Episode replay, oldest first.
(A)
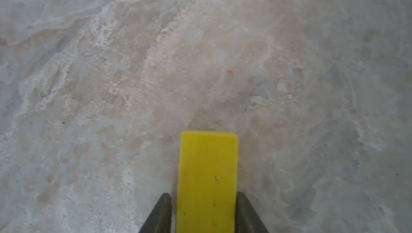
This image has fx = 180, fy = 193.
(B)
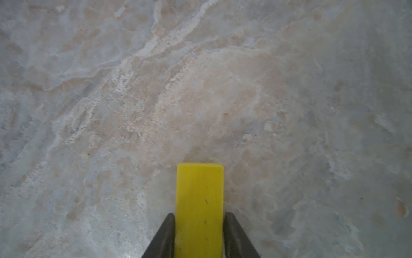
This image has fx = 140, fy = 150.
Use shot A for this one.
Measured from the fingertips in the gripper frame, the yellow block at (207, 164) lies 0.2 cm right, 2.2 cm up and 0.2 cm forward.
